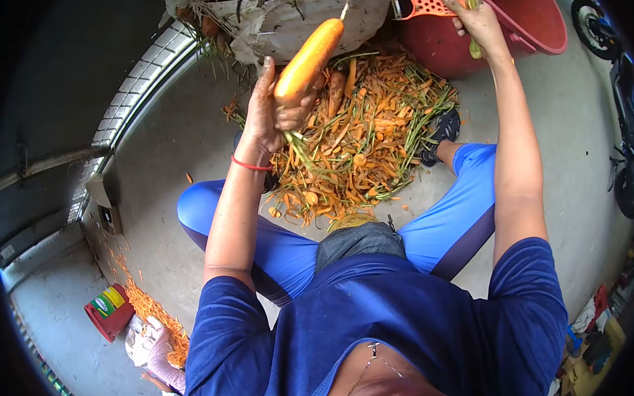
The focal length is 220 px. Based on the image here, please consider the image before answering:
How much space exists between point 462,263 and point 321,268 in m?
0.30

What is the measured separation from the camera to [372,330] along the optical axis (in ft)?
0.60

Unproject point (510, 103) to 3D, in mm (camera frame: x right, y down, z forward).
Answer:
(261, -127, 183)

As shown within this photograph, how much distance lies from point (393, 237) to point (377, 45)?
0.62 meters

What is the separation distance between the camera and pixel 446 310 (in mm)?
177

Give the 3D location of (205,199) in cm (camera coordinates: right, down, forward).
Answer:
(-19.9, 0.4, 35.0)

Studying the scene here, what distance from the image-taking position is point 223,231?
30.1 centimetres

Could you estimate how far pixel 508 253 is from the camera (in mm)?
176

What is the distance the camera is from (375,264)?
0.35 metres

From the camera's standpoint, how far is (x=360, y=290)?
24.8cm

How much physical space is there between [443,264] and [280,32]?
2.015ft

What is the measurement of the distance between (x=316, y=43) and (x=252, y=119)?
0.433 feet

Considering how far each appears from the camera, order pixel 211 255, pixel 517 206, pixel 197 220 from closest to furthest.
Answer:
pixel 517 206 < pixel 211 255 < pixel 197 220

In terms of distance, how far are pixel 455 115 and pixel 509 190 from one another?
590 millimetres

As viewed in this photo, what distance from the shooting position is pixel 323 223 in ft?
2.84

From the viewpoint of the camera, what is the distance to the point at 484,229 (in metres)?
0.31

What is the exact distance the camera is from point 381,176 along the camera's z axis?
28.28 inches

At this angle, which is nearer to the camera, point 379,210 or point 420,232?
point 420,232

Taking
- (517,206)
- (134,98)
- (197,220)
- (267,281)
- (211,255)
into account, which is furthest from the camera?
(134,98)

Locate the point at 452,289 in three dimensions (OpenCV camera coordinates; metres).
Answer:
(0.169, 0.116, 0.215)

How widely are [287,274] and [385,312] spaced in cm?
25.0

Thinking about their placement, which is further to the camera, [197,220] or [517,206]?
[197,220]

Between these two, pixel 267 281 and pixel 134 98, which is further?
pixel 134 98
